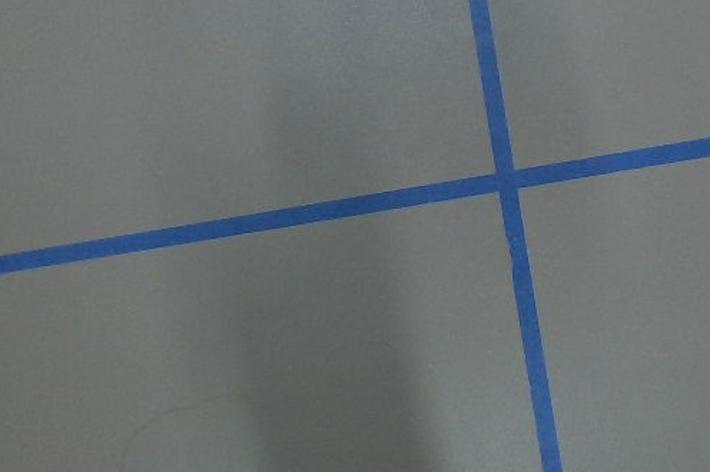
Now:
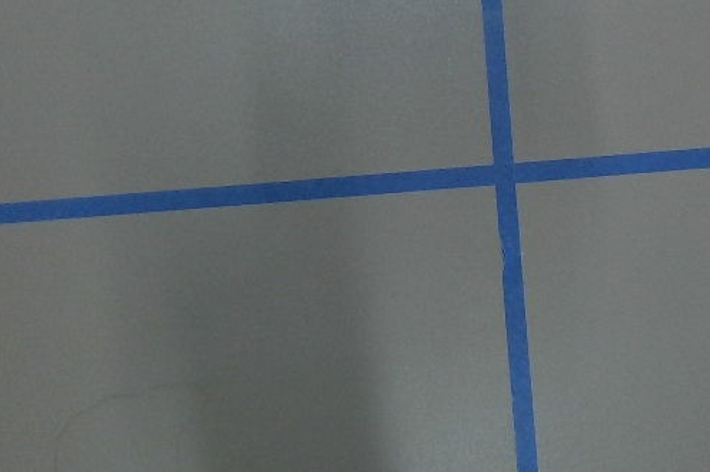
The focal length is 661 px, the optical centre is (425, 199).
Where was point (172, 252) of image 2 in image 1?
[213, 276]
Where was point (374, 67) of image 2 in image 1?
[380, 95]
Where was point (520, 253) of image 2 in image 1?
[527, 253]
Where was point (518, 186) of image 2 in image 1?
[520, 191]
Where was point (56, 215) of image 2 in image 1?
[109, 251]
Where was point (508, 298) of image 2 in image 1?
[520, 294]
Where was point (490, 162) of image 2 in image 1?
[492, 171]
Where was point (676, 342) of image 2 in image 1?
[680, 324]
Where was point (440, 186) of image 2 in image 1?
[448, 197]
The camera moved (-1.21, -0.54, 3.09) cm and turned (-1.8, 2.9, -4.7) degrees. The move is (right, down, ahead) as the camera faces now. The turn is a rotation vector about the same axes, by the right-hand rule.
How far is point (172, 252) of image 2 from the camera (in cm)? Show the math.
Same point in image 1: (213, 276)
Lens distortion: small
With the camera's turn undone = (213, 276) rotated by (1.8, -2.9, 4.7) degrees = (171, 237)
Disparity in y = 237 - 252 = -15 px
Pixels from centre = 237 - 199 = 38 px
Depth = (focal length × move down - pixels from centre × move ahead) / disparity = (661 × (-0.54) - 38 × 3.09) / (-15) = (-356.94 - 117.42) / (-15) = -474.36 / (-15) = 31.6 cm
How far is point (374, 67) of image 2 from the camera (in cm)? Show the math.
Same point in image 1: (380, 95)
Lens distortion: small
With the camera's turn undone = (380, 95) rotated by (1.8, -2.9, 4.7) degrees = (356, 68)
Disparity in x = 356 - 374 = -18 px
Pixels from centre = 356 - 425 = -69 px
Depth = (focal length × move right - pixels from centre × move ahead) / disparity = (661 × (-1.21) - (-69) × 3.09) / (-18) = (-799.81 - (-213.21)) / (-18) = -586.6 / (-18) = 32.6 cm
